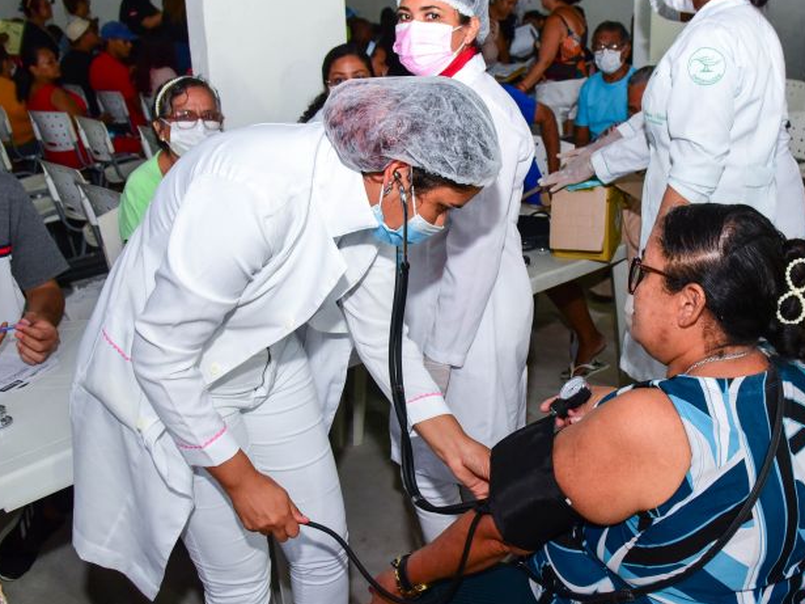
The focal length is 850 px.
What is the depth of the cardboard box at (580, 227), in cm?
294.3
